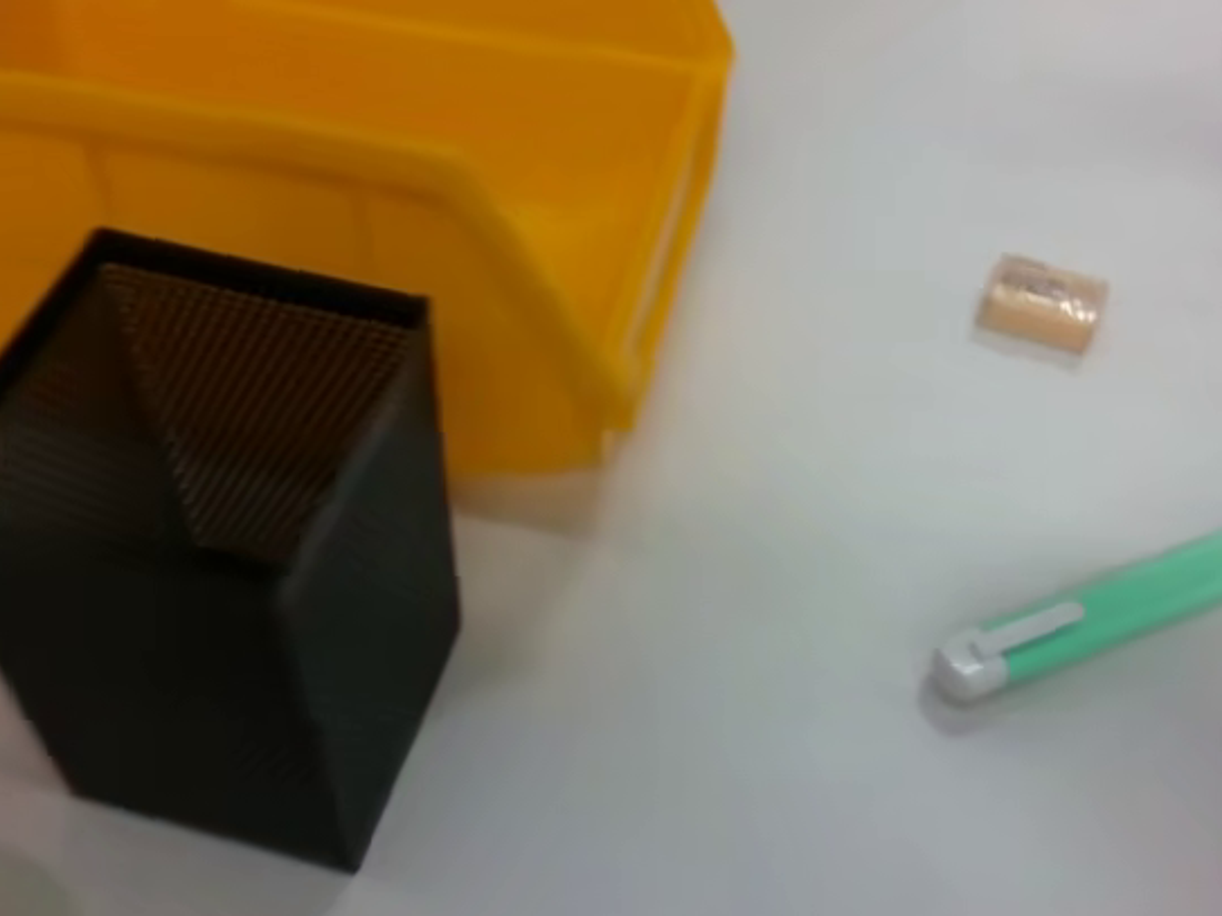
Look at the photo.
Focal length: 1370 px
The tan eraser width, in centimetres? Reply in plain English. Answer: 3.4 centimetres wide.
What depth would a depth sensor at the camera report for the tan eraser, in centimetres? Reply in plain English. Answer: Its depth is about 40.5 centimetres.
